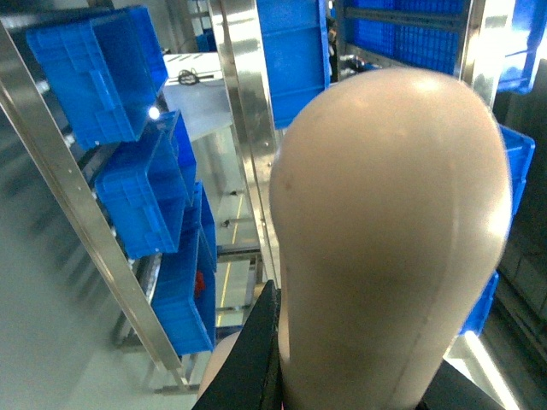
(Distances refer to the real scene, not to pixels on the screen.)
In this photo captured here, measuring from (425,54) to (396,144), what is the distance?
1.21 m

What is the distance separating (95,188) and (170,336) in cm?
71.6

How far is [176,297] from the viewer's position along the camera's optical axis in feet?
4.40

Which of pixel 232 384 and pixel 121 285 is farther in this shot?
pixel 121 285

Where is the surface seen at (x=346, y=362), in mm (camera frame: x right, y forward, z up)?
(11, 61, -27)

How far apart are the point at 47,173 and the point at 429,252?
108.4cm

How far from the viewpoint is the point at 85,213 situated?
3.262ft

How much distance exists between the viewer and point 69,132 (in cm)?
95.5

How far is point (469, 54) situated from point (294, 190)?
92.0cm

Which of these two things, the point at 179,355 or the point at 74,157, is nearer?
the point at 74,157

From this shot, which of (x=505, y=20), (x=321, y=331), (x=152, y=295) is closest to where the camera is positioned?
(x=321, y=331)

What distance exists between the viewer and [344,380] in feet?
0.20

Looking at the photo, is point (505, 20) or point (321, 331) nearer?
point (321, 331)

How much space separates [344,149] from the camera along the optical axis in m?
0.05

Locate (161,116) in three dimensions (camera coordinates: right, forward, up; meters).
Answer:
(-0.574, 1.632, 0.463)

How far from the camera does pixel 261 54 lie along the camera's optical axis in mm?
770

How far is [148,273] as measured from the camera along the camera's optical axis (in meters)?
1.32

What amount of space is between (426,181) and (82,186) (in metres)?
1.07

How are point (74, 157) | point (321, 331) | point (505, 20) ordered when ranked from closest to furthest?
point (321, 331)
point (505, 20)
point (74, 157)

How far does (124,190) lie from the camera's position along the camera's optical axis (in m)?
1.05

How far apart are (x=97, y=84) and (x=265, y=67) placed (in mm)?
442

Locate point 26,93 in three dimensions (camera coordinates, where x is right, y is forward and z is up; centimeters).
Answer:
(-59.9, 79.6, 28.1)

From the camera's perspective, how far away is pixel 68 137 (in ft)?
3.08
